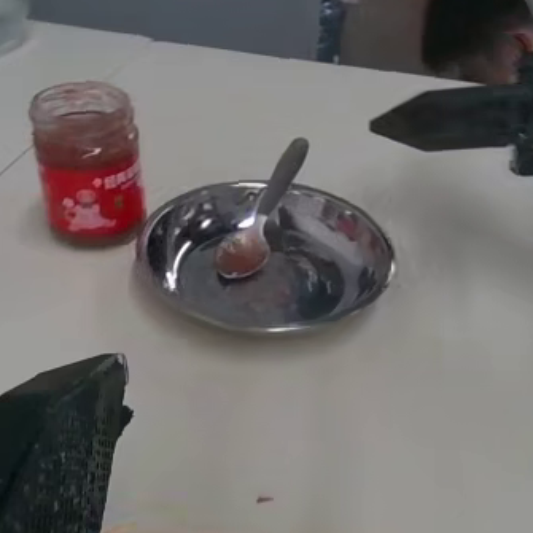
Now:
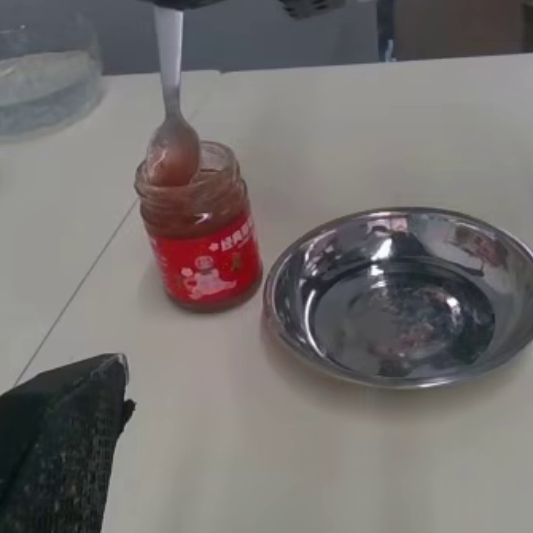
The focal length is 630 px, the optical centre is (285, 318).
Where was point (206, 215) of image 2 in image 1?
[94, 150]
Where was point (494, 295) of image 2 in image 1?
[346, 265]
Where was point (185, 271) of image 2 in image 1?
[66, 201]
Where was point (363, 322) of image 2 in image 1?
[227, 275]
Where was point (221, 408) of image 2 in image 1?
[79, 330]
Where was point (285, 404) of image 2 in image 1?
[139, 335]
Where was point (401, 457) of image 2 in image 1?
[234, 390]
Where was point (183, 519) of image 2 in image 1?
hidden
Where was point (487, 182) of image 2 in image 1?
[367, 177]
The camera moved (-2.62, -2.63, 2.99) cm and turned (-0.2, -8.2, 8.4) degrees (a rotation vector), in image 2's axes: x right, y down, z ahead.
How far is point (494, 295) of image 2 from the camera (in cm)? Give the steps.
Match in image 1: (346, 265)
Lens distortion: small
Corrected for the turn = (346, 265) rotated by (0.2, 8.2, -8.4) degrees = (430, 246)
Shift in x = 430 - 494 = -64 px
Pixels from centre = 430 - 285 = 145 px
Depth = (focal length × move right - pixels from centre × move ahead) / shift = (630 × (-2.62) - 145 × 2.99) / (-64) = (-1650.6 - 433.55) / (-64) = -2084.15 / (-64) = 32.6 cm
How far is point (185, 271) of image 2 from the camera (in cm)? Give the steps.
Match in image 1: (66, 201)
Lens distortion: small
Corrected for the turn = (66, 201) rotated by (0.2, 8.2, -8.4) degrees = (148, 229)
Shift in y = 229 - 271 = -42 px
Pixels from centre = 229 - 318 = -89 px
Depth = (focal length × move down - pixels from centre × move ahead) / shift = (630 × (-2.63) - (-89) × 2.99) / (-42) = (-1656.9 - (-266.11)) / (-42) = -1390.79 / (-42) = 33.1 cm
